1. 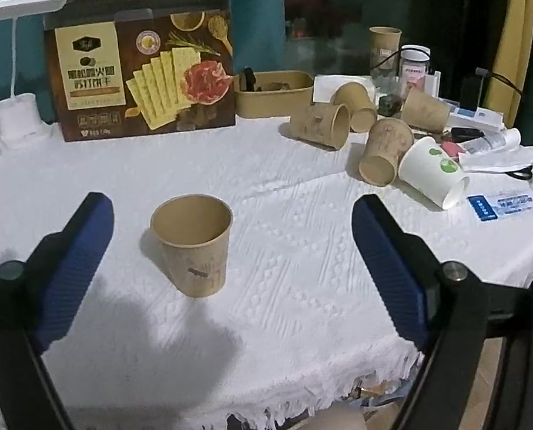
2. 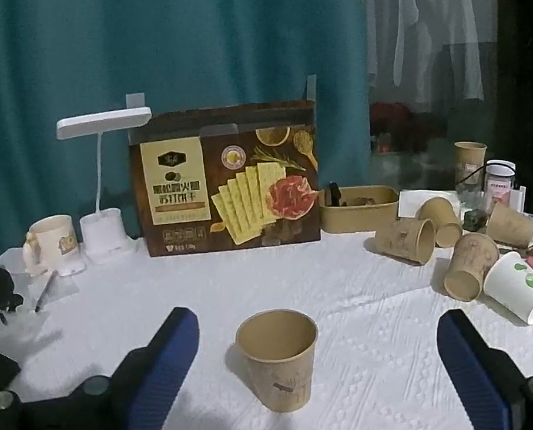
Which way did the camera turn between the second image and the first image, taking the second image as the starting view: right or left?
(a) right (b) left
a

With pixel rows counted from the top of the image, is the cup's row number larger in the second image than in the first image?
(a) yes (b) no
a

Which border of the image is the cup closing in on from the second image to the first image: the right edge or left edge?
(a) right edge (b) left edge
b

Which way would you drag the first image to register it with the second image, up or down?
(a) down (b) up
a

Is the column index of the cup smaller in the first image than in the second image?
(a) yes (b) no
a

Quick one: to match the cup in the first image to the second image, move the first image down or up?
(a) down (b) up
a

